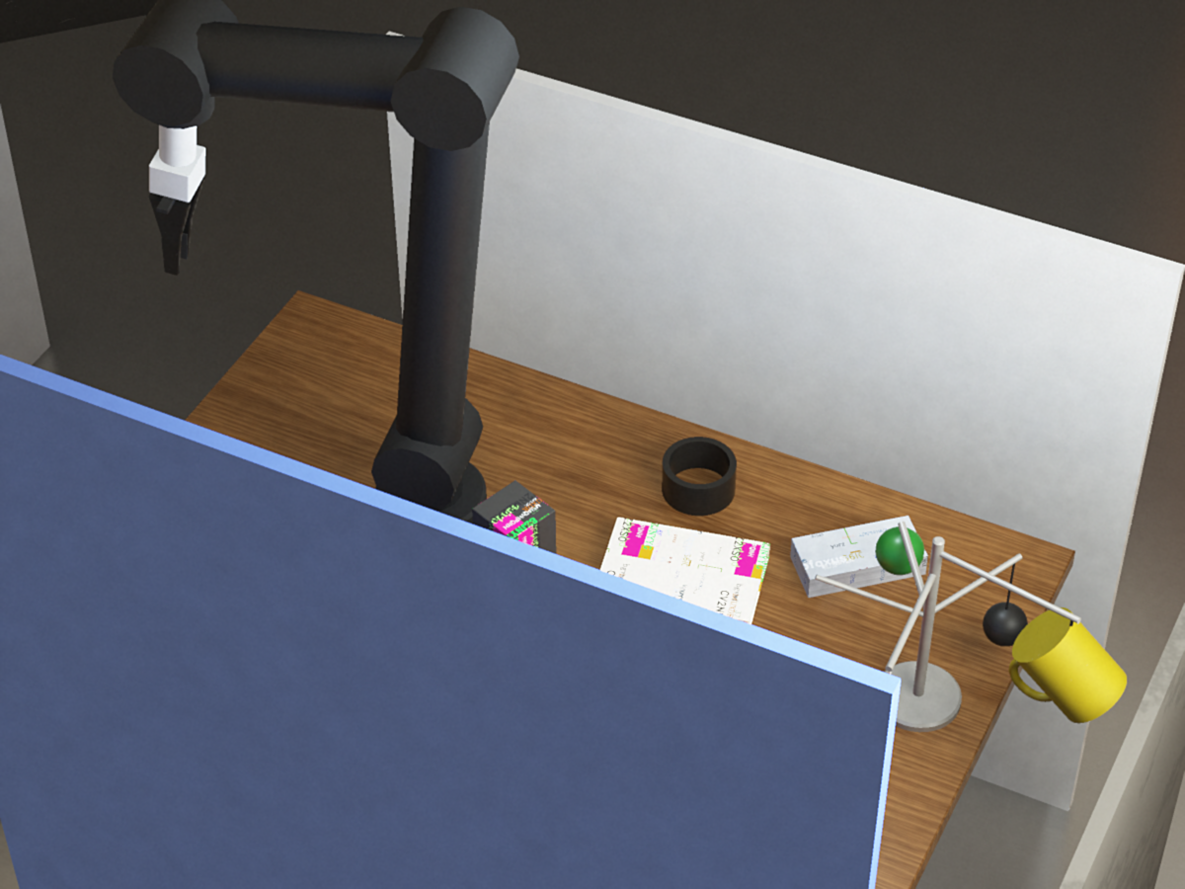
The distance separating the box seen at column 844, row 557 and the mug seen at column 1066, row 668 is roughly 44 cm.
The camera's distance to the mug seen at column 1066, row 668 comes out to 270 cm.
The straight-line distance between the spot at column 1062, row 600 and the spot at column 485, row 15 is 138 cm.
